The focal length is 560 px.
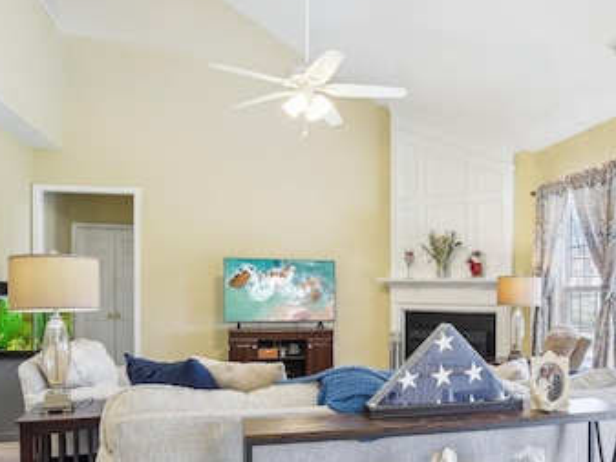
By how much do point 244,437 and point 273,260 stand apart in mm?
4283

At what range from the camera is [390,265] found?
6.20 m

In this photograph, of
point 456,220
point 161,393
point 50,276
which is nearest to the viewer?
point 161,393

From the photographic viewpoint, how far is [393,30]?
4.90 m

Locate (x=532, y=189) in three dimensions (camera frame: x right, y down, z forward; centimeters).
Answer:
(239, -45, 571)

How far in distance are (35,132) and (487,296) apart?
4561 mm

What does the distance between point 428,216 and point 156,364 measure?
404 centimetres

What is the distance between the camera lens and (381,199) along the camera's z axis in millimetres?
6370

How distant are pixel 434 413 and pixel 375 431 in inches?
10.8

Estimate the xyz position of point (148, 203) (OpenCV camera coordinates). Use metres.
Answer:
(-1.60, -0.26, 6.21)

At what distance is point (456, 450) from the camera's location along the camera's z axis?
211cm

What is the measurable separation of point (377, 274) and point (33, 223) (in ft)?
11.4

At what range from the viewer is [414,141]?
6.18 m

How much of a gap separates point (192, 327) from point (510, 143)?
12.7ft

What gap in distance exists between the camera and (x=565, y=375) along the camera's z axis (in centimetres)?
199

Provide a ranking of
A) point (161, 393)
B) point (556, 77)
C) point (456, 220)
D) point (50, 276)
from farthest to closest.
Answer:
1. point (456, 220)
2. point (556, 77)
3. point (50, 276)
4. point (161, 393)

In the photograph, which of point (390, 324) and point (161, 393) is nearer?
point (161, 393)

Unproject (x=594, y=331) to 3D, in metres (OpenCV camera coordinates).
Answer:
(2.49, 0.87, 4.51)

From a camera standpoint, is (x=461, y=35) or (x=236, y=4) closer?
(x=461, y=35)

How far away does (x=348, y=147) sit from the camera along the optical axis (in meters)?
6.40

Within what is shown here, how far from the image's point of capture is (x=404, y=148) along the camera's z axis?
6.20m

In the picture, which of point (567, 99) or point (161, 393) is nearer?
point (161, 393)

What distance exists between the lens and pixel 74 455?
2823mm
